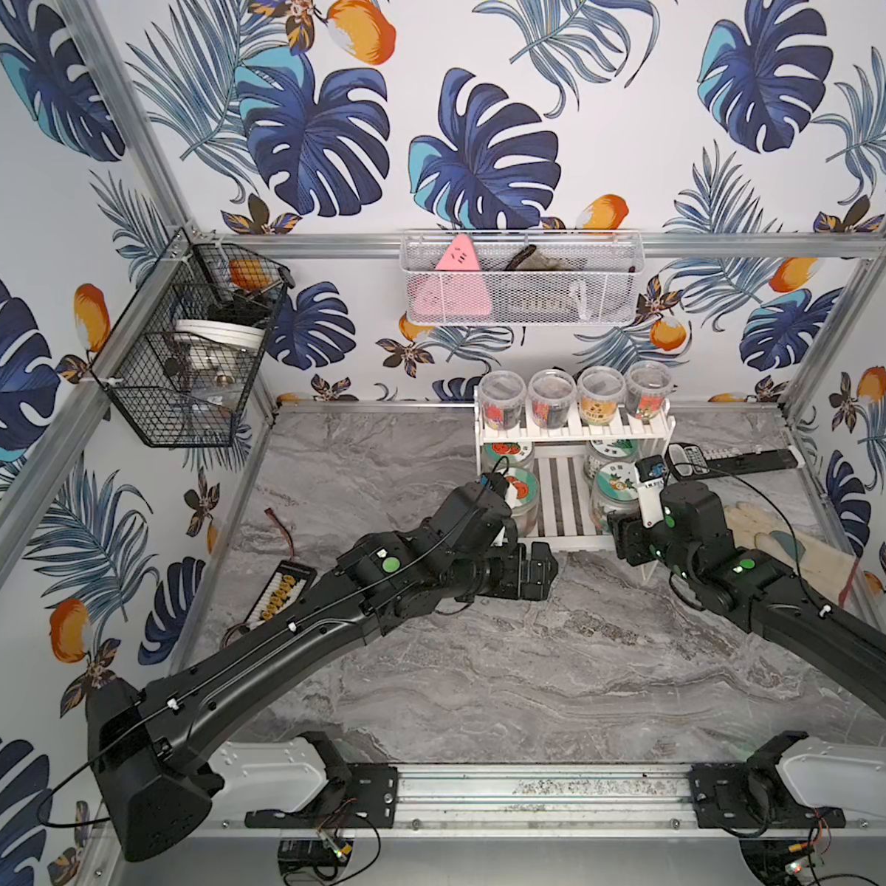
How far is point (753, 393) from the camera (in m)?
1.27
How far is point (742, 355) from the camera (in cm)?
117.9
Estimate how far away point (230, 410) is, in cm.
75.3
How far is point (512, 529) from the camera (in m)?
0.55
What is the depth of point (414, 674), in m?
0.87
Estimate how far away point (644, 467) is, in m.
0.74
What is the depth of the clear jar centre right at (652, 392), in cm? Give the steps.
Endpoints: (652, 359), (652, 424)
True size ≈ 9.5 cm
Apparent size = 424 − 359 = 65 px
Focal length ≈ 550 px
Distance from the camera = focal length × true size ÷ apparent size = 550 × 9.5 ÷ 65 = 80.4 cm
